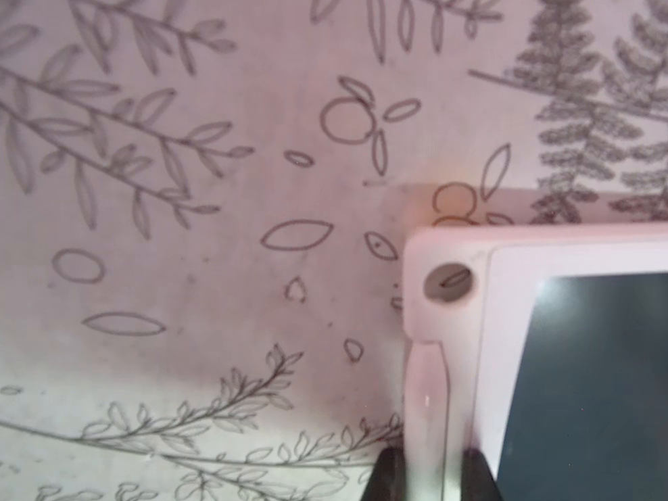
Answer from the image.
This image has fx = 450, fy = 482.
### Measure the straight-line distance from the spot at pixel (468,188) to the spot at pixel (202,412). Use millimeters. No need to be exact.
60 mm.

### Next, the distance between the spot at pixel (170,497) and the spot at pixel (443,419). Use millimeters. No need to be exact.
57 mm.

### Work out how far the spot at pixel (255,378) is from the spot at pixel (393,427). Use millimeters. No need to be exact.
27 mm.

### Along the camera's viewing axis, how much farther is the spot at pixel (170,497) than the spot at pixel (431,412)? Use millimeters. No need to be exact.
25 mm.

### Where along the depth axis is the spot at pixel (202,412), counting from the camera? Use millimeters. No need to be exact.
89 mm.

### The spot at pixel (468,188) or the spot at pixel (255,378): which one is nearer the camera?
The spot at pixel (468,188).

